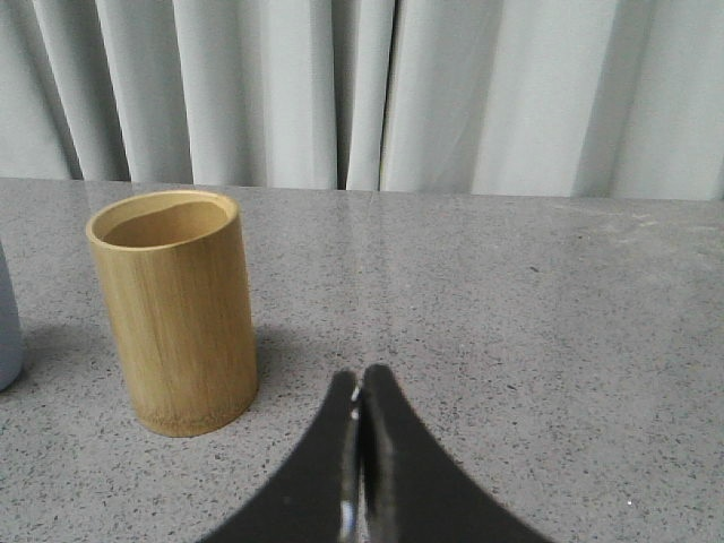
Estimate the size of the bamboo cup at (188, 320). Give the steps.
Actual span ≈ 14.8 cm
Opposite edges: (155, 192), (217, 427)
Apparent span = √((217 − 155)² + (427 − 192)²) = 243 px
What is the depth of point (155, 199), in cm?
34.2
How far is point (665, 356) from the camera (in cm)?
40.5
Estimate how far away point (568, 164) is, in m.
0.663
